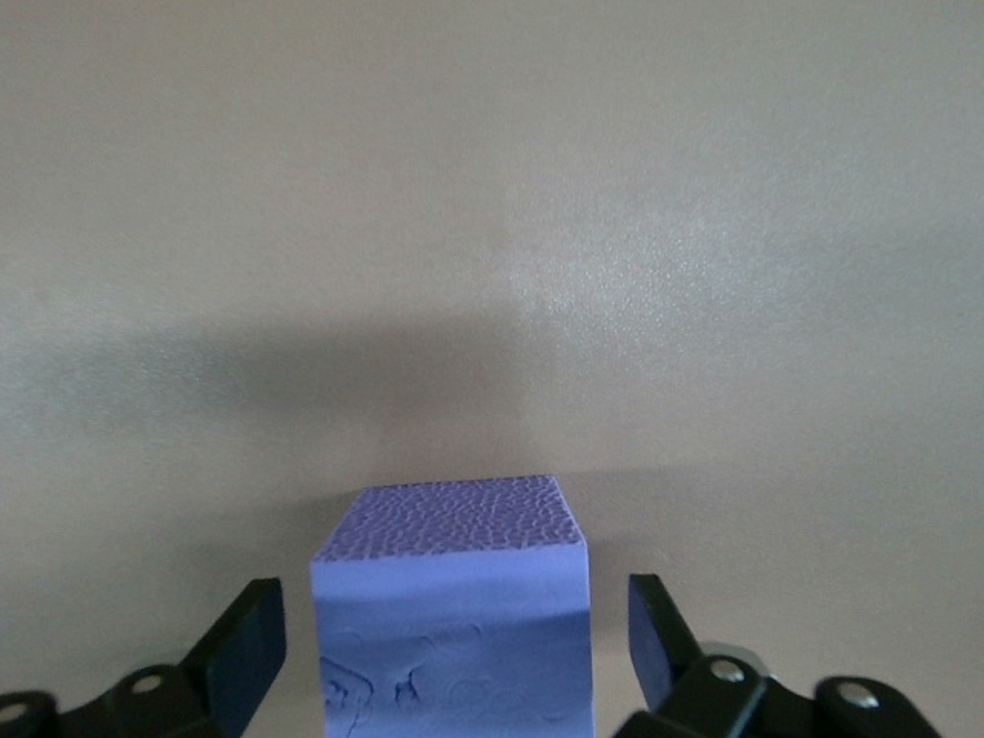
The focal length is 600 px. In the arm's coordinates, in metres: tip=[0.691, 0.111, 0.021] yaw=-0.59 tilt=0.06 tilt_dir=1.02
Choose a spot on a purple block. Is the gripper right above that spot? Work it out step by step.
Purple block: at (452, 617)
Going straight down, the gripper lands at: (456, 587)
Offset right in the picture ≈ 0.001 m
Offset up in the picture ≈ 0.007 m (as if seen from straight overhead; perspective puts the point's pixel below the landing spot)
Picture right, in the arm's axes = (cos(yaw), sin(yaw)) = (cos(-0.59), sin(-0.59)) = (0.831, -0.556)
Picture up, in the arm's axes = (-sin(yaw), cos(yaw)) = (0.556, 0.831)
Move = offset right * picture right + offset up * picture up = 0.001 * (0.831, -0.556) + 0.007 * (0.556, 0.831) = (0.005, 0.005) m
Target = tip + move = (0.691, 0.111) + (0.005, 0.005) = (0.696, 0.116) m
Distance to move = sqrt(0.005^2 + 0.005^2) = 0.007 m
Lined up (within 0.02 m)? 0.007 < 0.02, so yes
